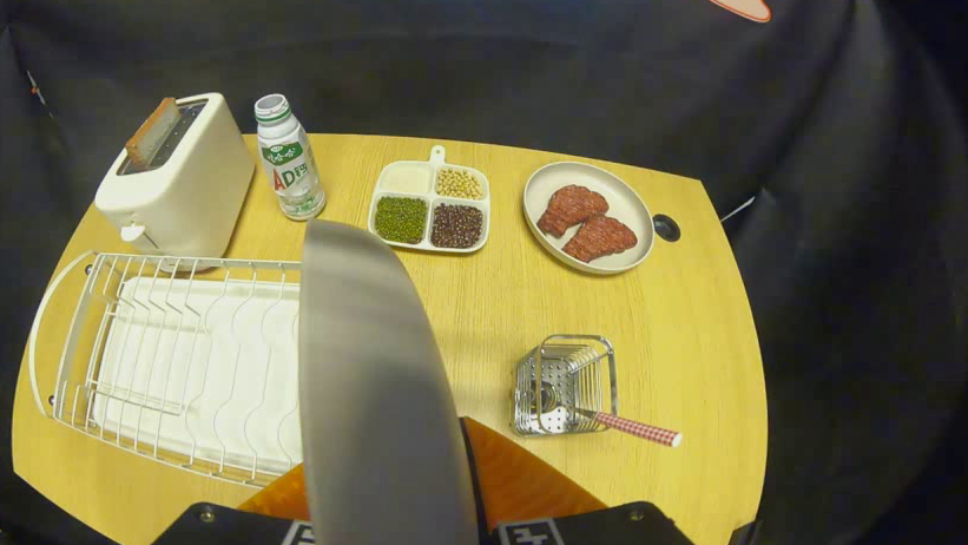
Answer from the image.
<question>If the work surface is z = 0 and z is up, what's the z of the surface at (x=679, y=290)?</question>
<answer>0.000 m.</answer>
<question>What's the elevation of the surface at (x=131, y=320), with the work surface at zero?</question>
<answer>0.015 m.</answer>
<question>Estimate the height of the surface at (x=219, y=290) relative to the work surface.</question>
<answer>0.016 m.</answer>
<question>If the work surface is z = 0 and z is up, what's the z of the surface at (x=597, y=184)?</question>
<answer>0.016 m.</answer>
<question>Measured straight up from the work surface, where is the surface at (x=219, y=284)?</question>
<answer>0.017 m.</answer>
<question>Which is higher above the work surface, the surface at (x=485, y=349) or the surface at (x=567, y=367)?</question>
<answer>The surface at (x=567, y=367).</answer>
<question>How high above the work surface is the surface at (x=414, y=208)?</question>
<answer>0.015 m.</answer>
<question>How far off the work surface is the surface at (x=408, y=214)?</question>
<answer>0.016 m.</answer>
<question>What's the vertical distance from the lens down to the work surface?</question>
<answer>0.413 m.</answer>
